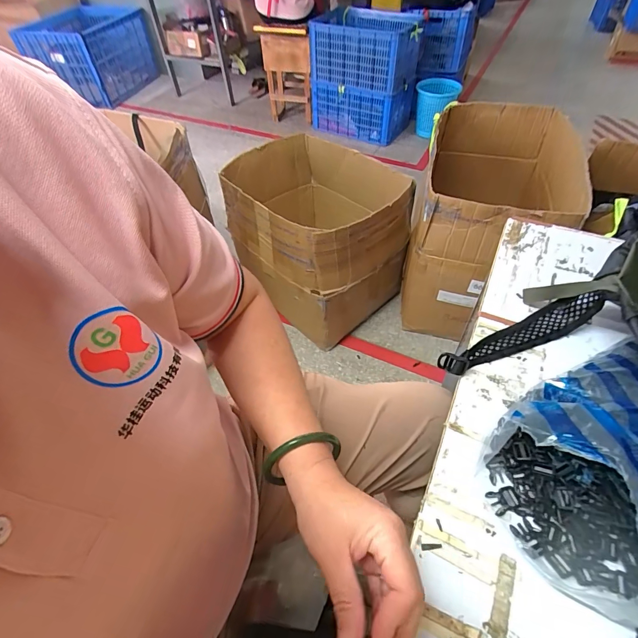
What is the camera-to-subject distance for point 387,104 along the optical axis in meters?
2.141

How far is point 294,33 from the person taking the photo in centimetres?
200.3

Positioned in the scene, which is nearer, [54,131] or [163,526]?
[54,131]

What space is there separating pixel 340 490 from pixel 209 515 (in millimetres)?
106

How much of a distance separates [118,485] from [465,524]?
322mm

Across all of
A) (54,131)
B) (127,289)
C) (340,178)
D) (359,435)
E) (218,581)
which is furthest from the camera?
(340,178)

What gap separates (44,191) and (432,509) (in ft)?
1.338

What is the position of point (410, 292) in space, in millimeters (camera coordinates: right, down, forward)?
(325, -94, 1300)

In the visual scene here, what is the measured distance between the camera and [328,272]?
3.724ft

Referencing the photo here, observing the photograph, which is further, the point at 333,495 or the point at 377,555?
the point at 333,495

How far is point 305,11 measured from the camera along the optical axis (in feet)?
6.766

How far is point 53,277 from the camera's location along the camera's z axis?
0.577 feet

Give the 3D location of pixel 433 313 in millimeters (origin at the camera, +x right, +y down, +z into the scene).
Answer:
(404, -19, 1296)

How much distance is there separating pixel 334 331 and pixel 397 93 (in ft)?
5.802

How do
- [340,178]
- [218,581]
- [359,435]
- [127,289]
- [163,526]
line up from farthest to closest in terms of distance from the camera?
[340,178]
[359,435]
[218,581]
[163,526]
[127,289]

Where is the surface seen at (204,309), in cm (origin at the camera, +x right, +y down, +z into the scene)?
(-9.1, -0.7, 29.2)

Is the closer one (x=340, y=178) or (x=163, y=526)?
(x=163, y=526)

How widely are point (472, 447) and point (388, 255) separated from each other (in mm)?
916

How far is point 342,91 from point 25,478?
2448 millimetres

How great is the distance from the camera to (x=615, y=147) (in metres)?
1.135

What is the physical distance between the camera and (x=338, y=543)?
26.1 centimetres

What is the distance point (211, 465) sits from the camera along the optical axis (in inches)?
10.84

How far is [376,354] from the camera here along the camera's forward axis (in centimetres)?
136.9
